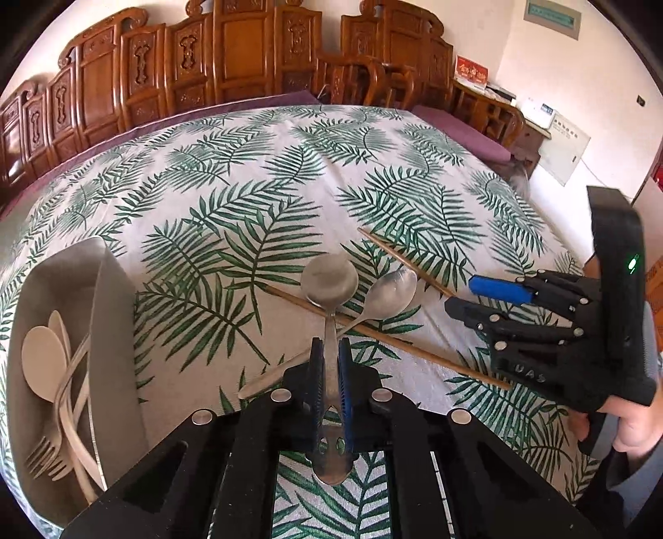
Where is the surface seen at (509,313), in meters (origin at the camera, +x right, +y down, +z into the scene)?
(0.170, 0.030, 0.198)

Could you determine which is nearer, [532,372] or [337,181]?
[532,372]

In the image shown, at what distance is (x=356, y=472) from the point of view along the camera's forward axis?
11.8 cm

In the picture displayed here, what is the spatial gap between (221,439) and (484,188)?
44.4cm

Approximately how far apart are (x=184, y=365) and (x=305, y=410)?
0.370ft

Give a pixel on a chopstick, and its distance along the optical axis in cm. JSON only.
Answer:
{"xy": [373, 331], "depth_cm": 17.3}

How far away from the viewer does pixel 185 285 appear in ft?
0.587

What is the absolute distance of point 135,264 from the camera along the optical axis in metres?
0.184

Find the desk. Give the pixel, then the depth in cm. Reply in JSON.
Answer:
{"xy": [232, 174], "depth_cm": 27.4}

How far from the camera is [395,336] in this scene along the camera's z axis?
17.5 cm

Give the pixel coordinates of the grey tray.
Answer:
(111, 314)

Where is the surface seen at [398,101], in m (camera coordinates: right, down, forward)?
(0.216, -0.577, 0.644)

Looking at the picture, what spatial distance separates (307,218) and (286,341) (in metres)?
0.124

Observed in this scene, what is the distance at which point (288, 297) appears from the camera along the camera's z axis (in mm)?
183

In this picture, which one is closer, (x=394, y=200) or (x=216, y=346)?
(x=216, y=346)

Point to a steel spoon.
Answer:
(329, 282)

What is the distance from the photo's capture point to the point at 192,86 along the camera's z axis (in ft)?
2.363

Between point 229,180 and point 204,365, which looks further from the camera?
point 229,180

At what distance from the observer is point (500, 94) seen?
1.037m

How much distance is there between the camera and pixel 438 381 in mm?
157

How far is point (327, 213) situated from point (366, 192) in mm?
64
